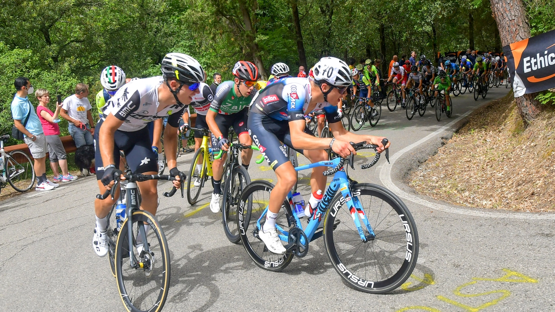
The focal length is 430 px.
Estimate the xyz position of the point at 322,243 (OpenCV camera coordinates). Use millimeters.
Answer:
(507, 983, 4762)

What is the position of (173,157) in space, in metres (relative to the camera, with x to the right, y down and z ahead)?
(-1.01, 0.02, 4.12)

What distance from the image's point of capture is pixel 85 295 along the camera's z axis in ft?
13.3

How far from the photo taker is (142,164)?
13.3 feet

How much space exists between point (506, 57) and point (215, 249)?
23.5 feet

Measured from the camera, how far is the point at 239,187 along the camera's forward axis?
5.20 meters

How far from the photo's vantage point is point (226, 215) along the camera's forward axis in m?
5.06

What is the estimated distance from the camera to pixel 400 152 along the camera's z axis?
9539mm

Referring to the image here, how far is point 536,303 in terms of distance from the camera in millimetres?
3096

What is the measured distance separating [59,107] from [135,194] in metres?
7.36

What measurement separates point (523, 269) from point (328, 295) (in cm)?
168

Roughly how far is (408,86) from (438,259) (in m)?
12.6

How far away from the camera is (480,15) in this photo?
2666 centimetres

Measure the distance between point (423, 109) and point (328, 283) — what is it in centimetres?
1307

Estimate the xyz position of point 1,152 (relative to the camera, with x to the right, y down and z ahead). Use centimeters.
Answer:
(-588, -8, 907)

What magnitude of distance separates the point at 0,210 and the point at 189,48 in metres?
20.3

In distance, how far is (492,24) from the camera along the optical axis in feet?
111

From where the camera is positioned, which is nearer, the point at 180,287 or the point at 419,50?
the point at 180,287

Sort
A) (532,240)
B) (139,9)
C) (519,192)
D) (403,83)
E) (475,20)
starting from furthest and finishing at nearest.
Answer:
(475,20) → (139,9) → (403,83) → (519,192) → (532,240)

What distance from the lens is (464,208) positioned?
5.46 meters

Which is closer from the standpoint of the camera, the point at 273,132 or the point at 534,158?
the point at 273,132

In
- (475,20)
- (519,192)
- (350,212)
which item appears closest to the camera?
(350,212)
